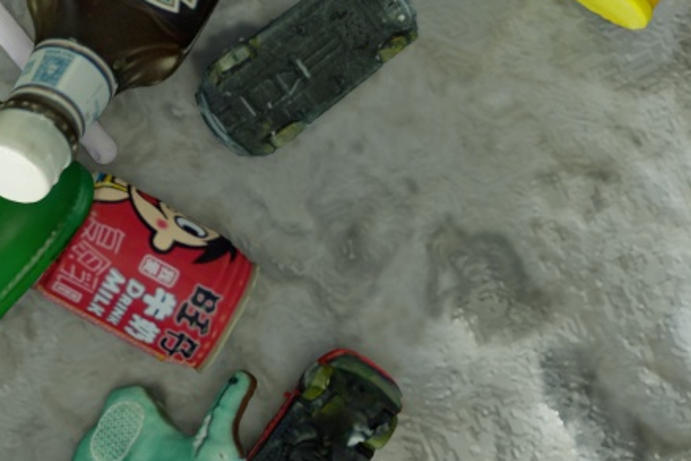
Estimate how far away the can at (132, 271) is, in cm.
69.5
